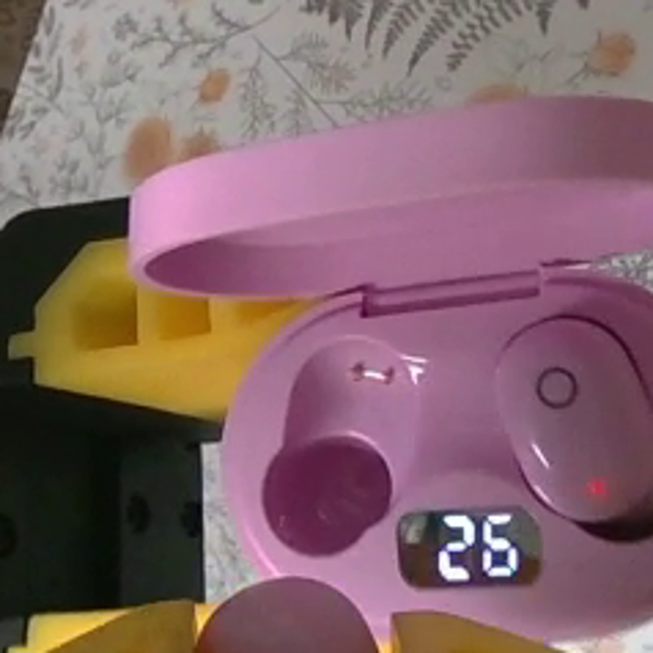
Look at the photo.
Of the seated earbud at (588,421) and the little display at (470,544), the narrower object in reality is the little display.
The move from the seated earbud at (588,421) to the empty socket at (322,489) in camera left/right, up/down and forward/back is 3 centimetres to the left, 1 centimetre down and 2 centimetres forward.
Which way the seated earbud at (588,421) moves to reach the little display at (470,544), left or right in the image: left.
